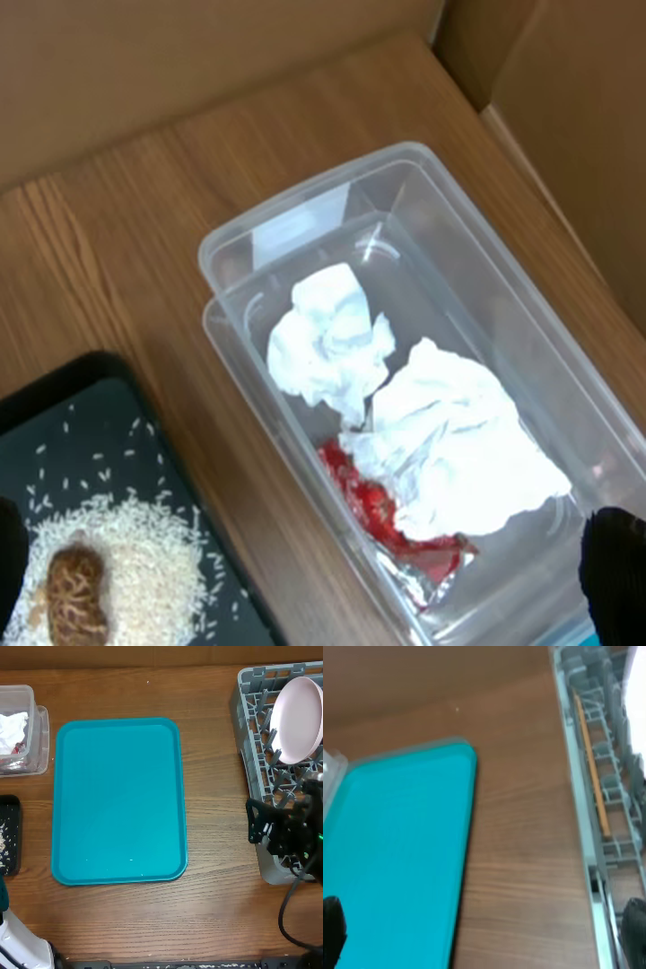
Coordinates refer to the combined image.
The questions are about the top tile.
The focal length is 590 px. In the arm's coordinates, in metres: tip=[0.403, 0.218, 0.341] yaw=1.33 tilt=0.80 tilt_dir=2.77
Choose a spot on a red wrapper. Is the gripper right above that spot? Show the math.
Red wrapper: pixel (381, 512)
Spot straight below the gripper: (240, 526)
Offset right in the picture ~ 0.096 m
Offset up in the picture ~ 0.010 m
Picture right, in the arm's axes = (cos(yaw), sin(yaw)) = (cos(1.33), sin(1.33)) = (0.238, 0.971)
Picture up, in the arm's axes = (-sin(yaw), cos(yaw)) = (-0.971, 0.238)
Move = offset right * picture right + offset up * picture up = 0.096 * (0.238, 0.971) + 0.010 * (-0.971, 0.238) = (0.013, 0.096) m
Goal = tip + move = (0.403, 0.218) + (0.013, 0.096) = (0.416, 0.314) m
Distance to move = sqrt(0.013**2 + 0.096**2) = 0.097 m
Lined up (within 0.02 m)? 0.097 >= 0.02, so no
